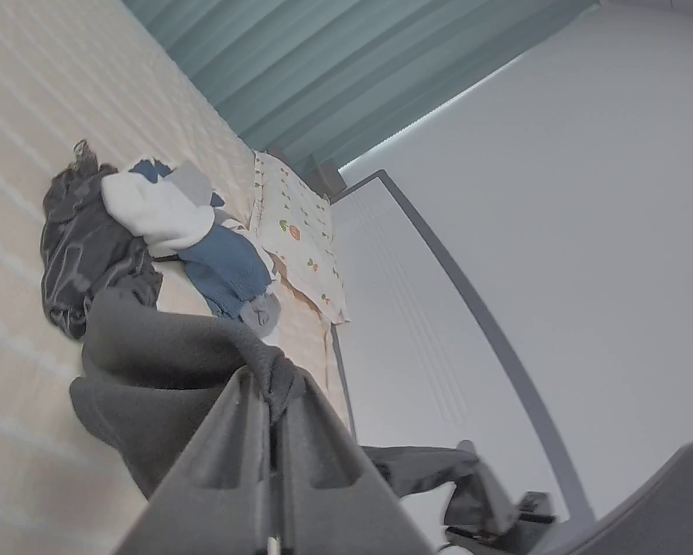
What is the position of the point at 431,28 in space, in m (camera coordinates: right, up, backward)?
(0.522, 1.250, -1.269)

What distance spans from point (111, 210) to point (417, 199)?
1.101m

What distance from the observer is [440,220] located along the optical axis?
108.2 cm

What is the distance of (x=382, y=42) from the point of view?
4.179 feet

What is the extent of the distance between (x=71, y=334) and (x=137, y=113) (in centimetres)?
54.3

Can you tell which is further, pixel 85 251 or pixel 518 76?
pixel 518 76

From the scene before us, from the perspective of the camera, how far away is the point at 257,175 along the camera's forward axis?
1.056 metres

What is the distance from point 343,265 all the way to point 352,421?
1.830 ft

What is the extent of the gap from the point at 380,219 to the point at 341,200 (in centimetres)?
29.6

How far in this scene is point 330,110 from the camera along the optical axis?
148.2 centimetres

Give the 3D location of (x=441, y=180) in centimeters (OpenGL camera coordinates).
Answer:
(40.0, 37.8, -120.4)

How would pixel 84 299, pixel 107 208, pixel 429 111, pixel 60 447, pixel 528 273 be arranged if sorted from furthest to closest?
pixel 429 111 > pixel 528 273 > pixel 107 208 > pixel 84 299 > pixel 60 447

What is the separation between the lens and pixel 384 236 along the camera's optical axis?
114.7cm

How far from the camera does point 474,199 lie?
1059 mm

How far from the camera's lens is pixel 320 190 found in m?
1.500

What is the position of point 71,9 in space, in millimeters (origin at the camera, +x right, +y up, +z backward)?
(-655, 650, -350)

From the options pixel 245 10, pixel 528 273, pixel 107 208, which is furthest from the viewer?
pixel 245 10

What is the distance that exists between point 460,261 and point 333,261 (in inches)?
16.35

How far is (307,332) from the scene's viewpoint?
0.852 m

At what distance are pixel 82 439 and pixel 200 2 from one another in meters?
1.649

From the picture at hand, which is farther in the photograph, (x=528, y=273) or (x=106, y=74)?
(x=528, y=273)

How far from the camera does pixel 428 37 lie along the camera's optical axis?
1.300 meters

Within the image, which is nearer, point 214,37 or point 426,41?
point 214,37
